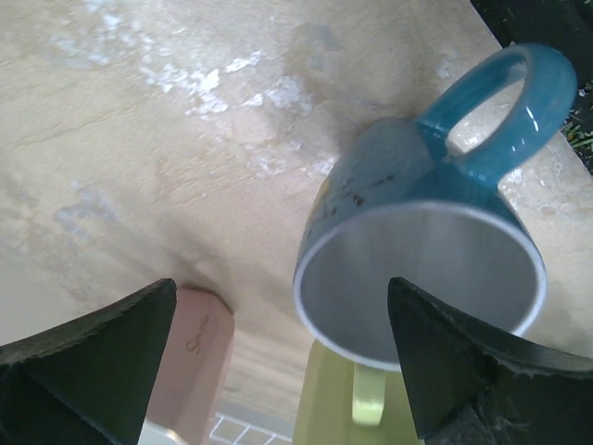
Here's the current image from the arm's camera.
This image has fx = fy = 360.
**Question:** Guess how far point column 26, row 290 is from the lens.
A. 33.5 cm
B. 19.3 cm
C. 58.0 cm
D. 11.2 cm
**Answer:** A. 33.5 cm

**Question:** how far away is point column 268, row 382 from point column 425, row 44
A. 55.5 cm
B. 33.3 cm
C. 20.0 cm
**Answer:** B. 33.3 cm

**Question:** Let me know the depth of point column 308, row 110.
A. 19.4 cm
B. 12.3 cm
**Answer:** A. 19.4 cm

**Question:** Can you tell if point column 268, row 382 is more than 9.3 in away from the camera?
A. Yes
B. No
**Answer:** A. Yes

